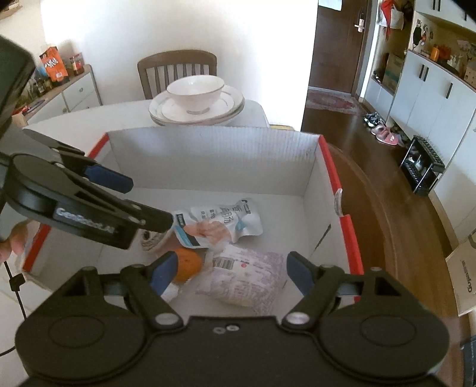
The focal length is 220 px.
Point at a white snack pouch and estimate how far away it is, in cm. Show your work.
Position in the image: (220, 222)
Edge pixels: (175, 232), (259, 218)
Size in the image = sqrt((259 - 175)**2 + (232 - 218)**2) = 85 px
Physical size ~ 10.5 cm
Distance from the camera = focal length * physical size / size in the image = 220 * 10.5 / 85 = 27.2 cm
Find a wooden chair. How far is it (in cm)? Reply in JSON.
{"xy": [177, 71], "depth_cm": 102.2}
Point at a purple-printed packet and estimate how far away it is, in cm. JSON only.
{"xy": [247, 277], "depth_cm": 19.1}
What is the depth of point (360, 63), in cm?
206.0
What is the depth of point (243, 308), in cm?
21.4
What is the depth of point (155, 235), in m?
0.234
